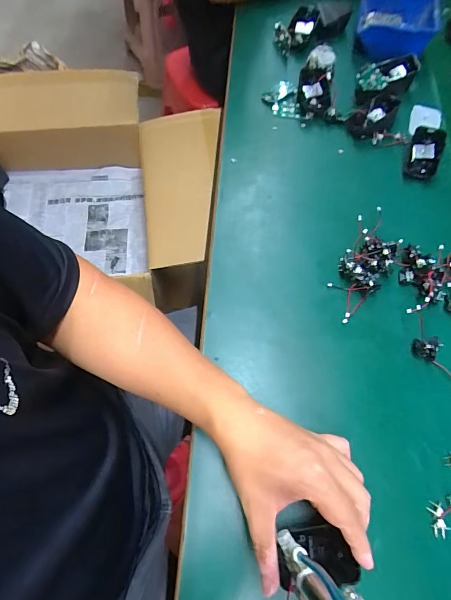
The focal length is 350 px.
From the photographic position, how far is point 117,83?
0.754m

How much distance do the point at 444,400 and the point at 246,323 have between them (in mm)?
228

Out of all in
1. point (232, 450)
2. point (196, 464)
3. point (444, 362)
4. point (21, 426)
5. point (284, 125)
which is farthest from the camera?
point (284, 125)

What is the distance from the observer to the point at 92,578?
1.019 ft

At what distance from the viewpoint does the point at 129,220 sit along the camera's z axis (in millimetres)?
770

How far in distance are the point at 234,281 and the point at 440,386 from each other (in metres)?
0.259

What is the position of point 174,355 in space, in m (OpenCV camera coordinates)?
(-0.050, 0.054, 0.343)

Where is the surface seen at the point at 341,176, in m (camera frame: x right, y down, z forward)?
(0.165, -0.176, 0.502)

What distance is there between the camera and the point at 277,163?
50.7cm

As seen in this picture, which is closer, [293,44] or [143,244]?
[293,44]

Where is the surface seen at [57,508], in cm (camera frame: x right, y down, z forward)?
(-12.9, 16.1, 27.3)

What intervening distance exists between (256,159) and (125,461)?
1.436 ft

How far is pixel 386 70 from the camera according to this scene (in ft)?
1.845

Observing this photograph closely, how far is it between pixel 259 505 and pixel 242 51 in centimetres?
73.1

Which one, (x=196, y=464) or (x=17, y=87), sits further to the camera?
(x=17, y=87)

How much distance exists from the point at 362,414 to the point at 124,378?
253 mm

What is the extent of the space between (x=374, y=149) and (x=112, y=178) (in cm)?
55.5

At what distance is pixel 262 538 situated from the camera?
294 millimetres

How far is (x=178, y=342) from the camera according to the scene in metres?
0.355

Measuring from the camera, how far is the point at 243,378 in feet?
1.292

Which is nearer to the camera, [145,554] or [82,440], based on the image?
[82,440]

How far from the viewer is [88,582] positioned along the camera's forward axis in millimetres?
303

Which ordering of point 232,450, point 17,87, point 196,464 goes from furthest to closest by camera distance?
1. point 17,87
2. point 196,464
3. point 232,450
